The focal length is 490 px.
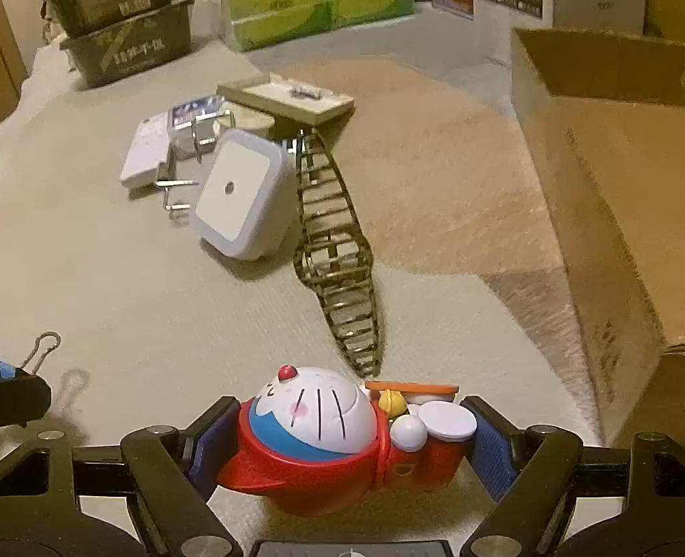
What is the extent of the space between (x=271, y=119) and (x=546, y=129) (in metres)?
0.192

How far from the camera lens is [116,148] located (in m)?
0.429

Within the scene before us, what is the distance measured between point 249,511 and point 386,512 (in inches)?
2.03

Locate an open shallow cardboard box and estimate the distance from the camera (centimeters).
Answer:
(682, 199), 27.0 centimeters

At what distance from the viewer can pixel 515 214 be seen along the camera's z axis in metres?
0.279

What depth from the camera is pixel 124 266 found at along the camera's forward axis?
29.1 centimetres

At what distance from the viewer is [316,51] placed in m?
0.549

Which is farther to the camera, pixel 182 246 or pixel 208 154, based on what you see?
pixel 208 154

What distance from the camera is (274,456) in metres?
0.107

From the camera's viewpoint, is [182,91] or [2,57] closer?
[182,91]

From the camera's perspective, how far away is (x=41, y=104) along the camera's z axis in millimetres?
627

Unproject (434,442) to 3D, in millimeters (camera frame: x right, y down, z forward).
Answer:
(22, 39, 113)

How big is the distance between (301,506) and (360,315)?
127 millimetres

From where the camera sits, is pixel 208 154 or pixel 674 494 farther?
pixel 208 154

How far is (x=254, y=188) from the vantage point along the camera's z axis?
0.254 meters

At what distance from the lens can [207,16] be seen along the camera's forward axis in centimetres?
67.7

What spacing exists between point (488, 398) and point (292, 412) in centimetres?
11.2

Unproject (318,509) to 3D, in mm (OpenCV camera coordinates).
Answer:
(-6, 57, 114)
